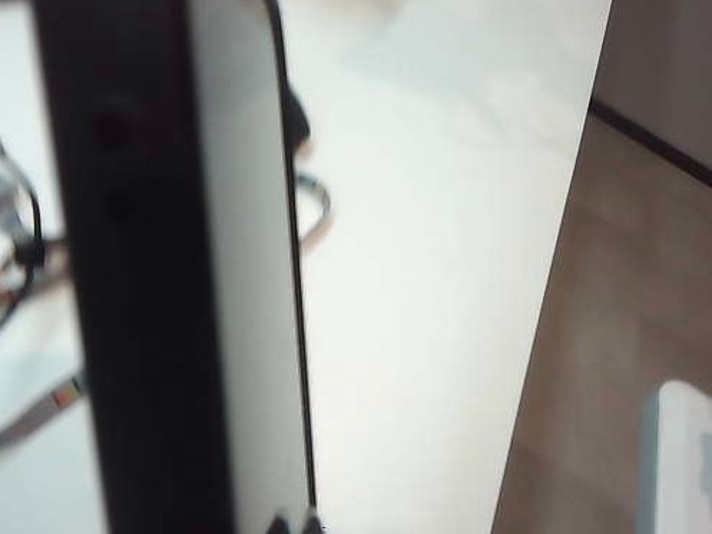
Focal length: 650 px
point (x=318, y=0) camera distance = 0.65 m
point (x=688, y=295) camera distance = 1.94 m
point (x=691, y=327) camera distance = 1.85 m
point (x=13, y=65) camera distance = 0.44 m
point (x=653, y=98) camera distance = 2.20 m
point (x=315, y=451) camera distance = 0.36 m
